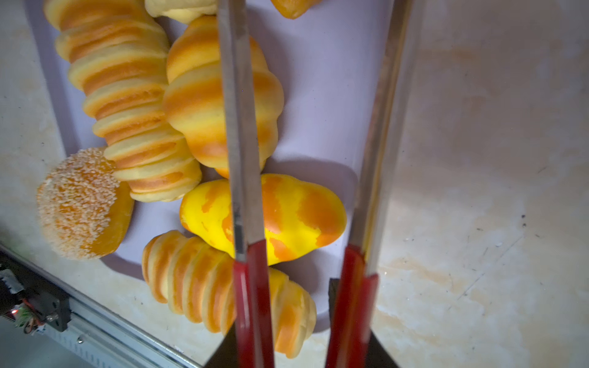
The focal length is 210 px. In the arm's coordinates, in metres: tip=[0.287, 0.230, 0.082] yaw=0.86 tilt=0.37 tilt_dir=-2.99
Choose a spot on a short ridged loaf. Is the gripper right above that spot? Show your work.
Short ridged loaf: pixel (187, 270)
Spot straight below the gripper: (296, 297)
Gap right in the picture ≈ -0.090 m
Gap up in the picture ≈ -0.022 m, after correcting for the viewing angle (in raw pixels, the point is above the landing spot)
Picture right, in the arm's axes = (cos(yaw), sin(yaw)) = (cos(0.86), sin(0.86)) = (0.652, 0.758)
Picture up, in the arm's axes = (-sin(yaw), cos(yaw)) = (-0.758, 0.652)
Move = gap right × picture right + gap up × picture up = -0.090 × (0.652, 0.758) + (-0.022) × (-0.758, 0.652) = (-0.042, -0.083) m
Target = tip + move = (0.287, 0.230) + (-0.042, -0.083) = (0.245, 0.147) m
Distance to move = √((-0.042)² + (-0.083)²) = 0.093 m
Lined up (within 0.02 m)? 0.093 ≥ 0.02, so no
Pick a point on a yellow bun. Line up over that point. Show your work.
Yellow bun: pixel (84, 203)
Spot straight below the gripper: (296, 297)
Gap right in the picture ≈ -0.172 m
Gap up in the picture ≈ 0.019 m
Picture right, in the arm's axes = (cos(yaw), sin(yaw)) = (cos(0.86), sin(0.86)) = (0.652, 0.758)
Picture up, in the arm's axes = (-sin(yaw), cos(yaw)) = (-0.758, 0.652)
Move = gap right × picture right + gap up × picture up = -0.172 × (0.652, 0.758) + 0.019 × (-0.758, 0.652) = (-0.127, -0.118) m
Target = tip + move = (0.287, 0.230) + (-0.127, -0.118) = (0.160, 0.112) m
Distance to move = √((-0.127)² + (-0.118)²) = 0.173 m
Lined up before moving (within 0.02 m)? 0.173 ≥ 0.02, so no
